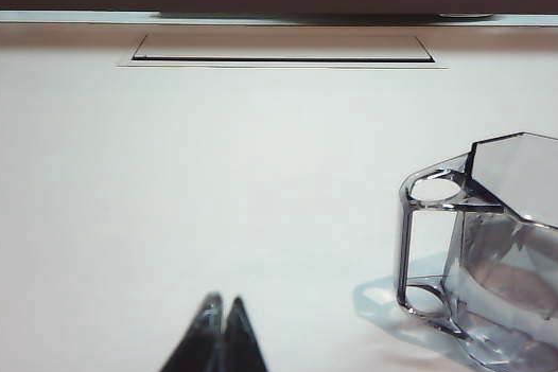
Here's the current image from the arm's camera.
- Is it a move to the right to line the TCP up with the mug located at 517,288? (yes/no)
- yes
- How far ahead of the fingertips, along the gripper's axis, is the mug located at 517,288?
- 9.0 cm
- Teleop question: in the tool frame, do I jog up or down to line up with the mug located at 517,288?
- down
